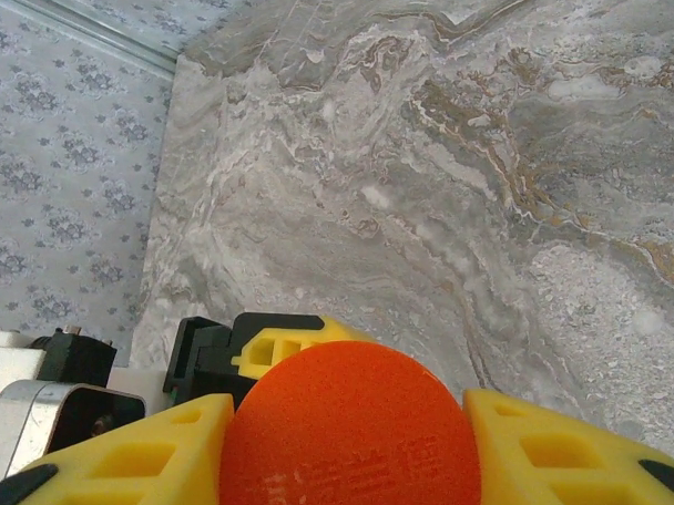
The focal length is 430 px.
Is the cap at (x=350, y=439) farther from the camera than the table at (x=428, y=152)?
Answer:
nope
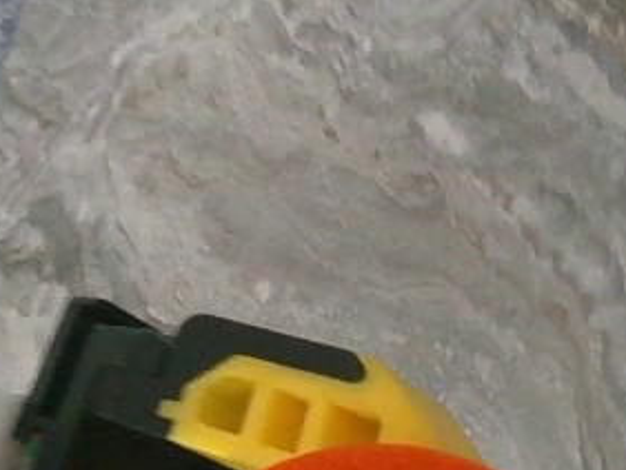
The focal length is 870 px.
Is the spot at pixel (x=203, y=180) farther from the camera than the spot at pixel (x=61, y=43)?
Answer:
nope
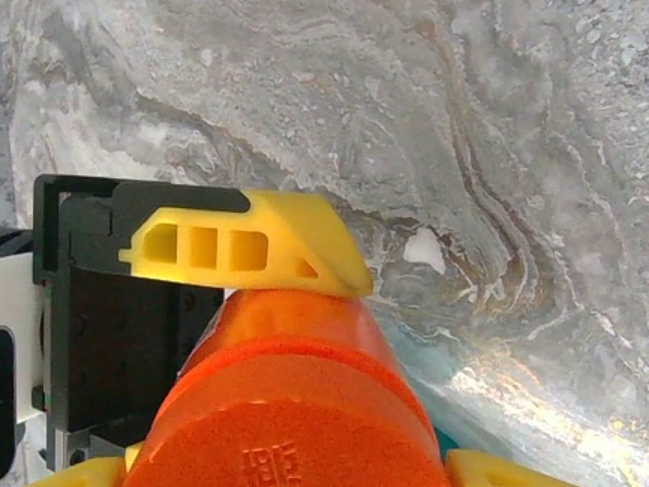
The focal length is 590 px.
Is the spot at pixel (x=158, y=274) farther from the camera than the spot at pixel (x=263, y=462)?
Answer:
yep
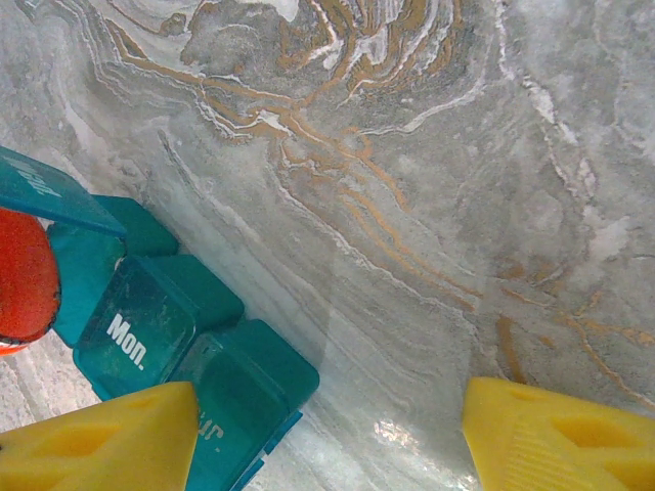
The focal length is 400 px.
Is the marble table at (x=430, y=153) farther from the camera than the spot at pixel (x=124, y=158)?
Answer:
nope
